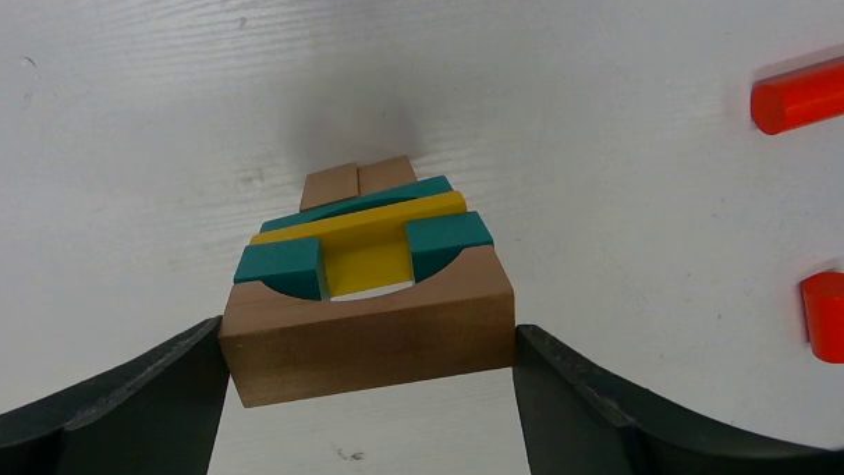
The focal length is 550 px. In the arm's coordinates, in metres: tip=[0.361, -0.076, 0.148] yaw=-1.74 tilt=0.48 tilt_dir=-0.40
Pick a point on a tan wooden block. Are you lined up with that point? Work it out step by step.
Tan wooden block: at (449, 325)
Spot straight below the gripper: (372, 333)
Error right in the picture ≈ 0.018 m
Error up in the picture ≈ 0.008 m
Picture right, in the arm's axes = (cos(yaw), sin(yaw)) = (cos(-1.74), sin(-1.74)) = (-0.168, -0.986)
Picture up, in the arm's axes = (-sin(yaw), cos(yaw)) = (0.986, -0.168)
Move = error right × picture right + error up × picture up = 0.018 × (-0.168, -0.986) + 0.008 × (0.986, -0.168) = (0.005, -0.019) m
Goal = tip + move = (0.361, -0.076) + (0.005, -0.019) = (0.366, -0.095) m
Length of the move = √(0.005² + (-0.019)²) = 0.01965 m
Lined up (within 0.02 m)? 0.01965 < 0.02, so yes
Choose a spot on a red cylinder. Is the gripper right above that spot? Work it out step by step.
Red cylinder: at (823, 290)
Spot straight below the gripper: (372, 333)
Error right in the picture ≈ 0.257 m
Error up in the picture ≈ -0.052 m, ignoring height (the point only appears above the landing spot because of the viewpoint)
Picture right, in the arm's axes = (cos(yaw), sin(yaw)) = (cos(-1.74), sin(-1.74)) = (-0.168, -0.986)
Picture up, in the arm's axes = (-sin(yaw), cos(yaw)) = (0.986, -0.168)
Move = error right × picture right + error up × picture up = 0.257 × (-0.168, -0.986) + (-0.052) × (0.986, -0.168) = (-0.094, -0.245) m
Goal = tip + move = (0.361, -0.076) + (-0.094, -0.245) = (0.267, -0.321) m
Length of the move = √((-0.094)² + (-0.245)²) = 0.262 m
Lined up (within 0.02 m)? 0.262 ≥ 0.02, so no
